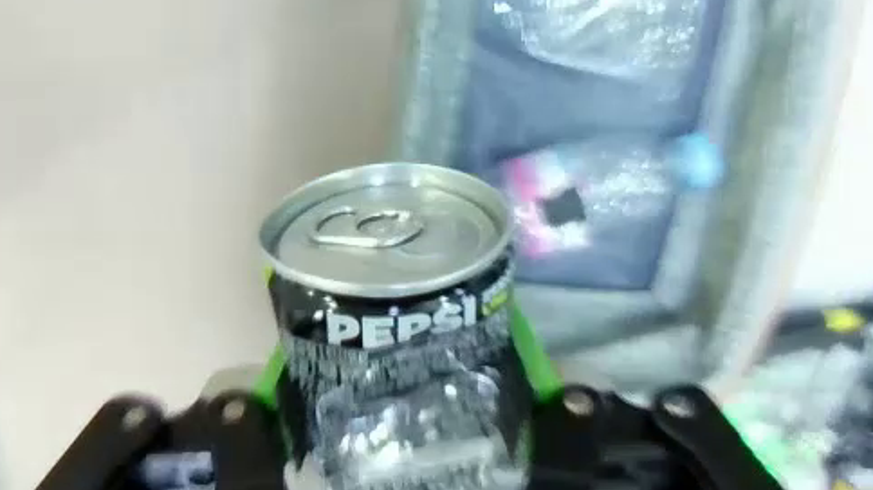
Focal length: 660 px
The real width of the can @ (392,265) is roughly 1.8 inches.
The camera sees the can @ (392,265) at a depth of 4.6 inches.
